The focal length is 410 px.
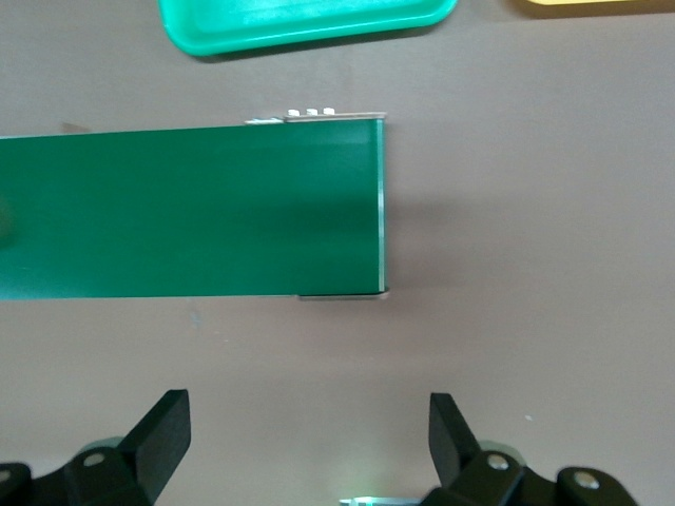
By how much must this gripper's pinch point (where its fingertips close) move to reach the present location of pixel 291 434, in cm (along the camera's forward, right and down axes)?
(34.4, -5.0, 16.6)

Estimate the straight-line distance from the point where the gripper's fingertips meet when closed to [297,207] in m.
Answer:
0.209

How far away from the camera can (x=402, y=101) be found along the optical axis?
1.246 feet

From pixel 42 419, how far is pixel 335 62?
56.6 cm

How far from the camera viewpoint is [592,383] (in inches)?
18.16

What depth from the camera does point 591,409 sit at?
0.472 m

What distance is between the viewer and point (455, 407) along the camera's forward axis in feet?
0.444

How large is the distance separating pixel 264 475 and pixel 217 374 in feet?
0.531

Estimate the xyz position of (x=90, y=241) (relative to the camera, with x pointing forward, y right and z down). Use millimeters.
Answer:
(364, -225, -12)

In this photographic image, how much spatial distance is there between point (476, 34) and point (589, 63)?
0.105 meters

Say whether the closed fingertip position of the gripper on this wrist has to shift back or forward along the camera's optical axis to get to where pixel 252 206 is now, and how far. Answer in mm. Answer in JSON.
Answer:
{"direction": "forward", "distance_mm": 183}

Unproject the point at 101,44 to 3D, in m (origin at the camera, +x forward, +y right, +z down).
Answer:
(0.380, -0.224, -0.198)

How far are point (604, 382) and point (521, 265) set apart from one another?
0.589ft

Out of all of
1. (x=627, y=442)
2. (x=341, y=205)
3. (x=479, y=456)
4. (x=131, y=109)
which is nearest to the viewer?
(x=479, y=456)

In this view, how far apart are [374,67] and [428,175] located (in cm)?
11.2

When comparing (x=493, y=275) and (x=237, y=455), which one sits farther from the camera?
(x=237, y=455)

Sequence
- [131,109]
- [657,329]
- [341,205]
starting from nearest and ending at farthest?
[341,205] → [131,109] → [657,329]

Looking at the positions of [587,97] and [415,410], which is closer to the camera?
[587,97]

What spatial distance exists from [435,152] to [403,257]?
110 millimetres

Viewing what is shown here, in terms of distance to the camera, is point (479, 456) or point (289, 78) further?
point (289, 78)

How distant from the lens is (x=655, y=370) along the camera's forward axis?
1.481 feet

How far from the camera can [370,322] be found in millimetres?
452

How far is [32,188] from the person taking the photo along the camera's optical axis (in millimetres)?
352

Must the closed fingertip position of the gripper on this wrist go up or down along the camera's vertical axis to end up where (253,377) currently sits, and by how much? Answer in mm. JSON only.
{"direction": "down", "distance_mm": 87}

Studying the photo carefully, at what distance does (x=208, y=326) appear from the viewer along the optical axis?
1.529ft

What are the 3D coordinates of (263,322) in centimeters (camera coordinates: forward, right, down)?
(46.0, -8.7, 7.6)

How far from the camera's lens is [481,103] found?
377mm
